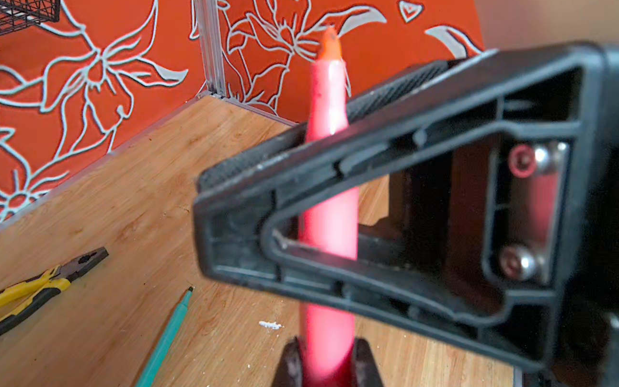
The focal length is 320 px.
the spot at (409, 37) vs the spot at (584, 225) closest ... spot at (584, 225)
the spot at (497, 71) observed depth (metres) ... 0.061
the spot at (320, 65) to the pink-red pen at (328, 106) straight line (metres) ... 0.009
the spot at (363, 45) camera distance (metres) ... 0.616
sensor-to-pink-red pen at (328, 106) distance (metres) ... 0.076
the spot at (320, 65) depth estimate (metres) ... 0.074
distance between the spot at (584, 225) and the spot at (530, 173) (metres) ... 0.017
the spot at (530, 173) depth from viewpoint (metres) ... 0.063
